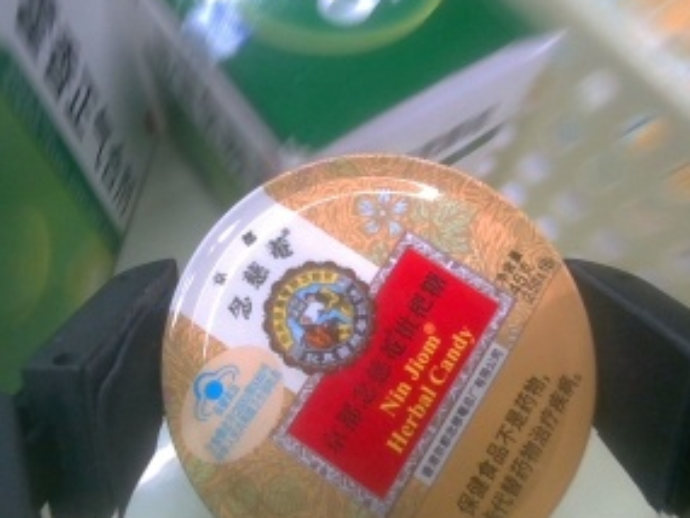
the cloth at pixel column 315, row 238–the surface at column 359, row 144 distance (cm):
Not in the image
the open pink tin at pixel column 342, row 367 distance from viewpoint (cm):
Open pink tin not found
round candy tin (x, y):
column 381, row 357
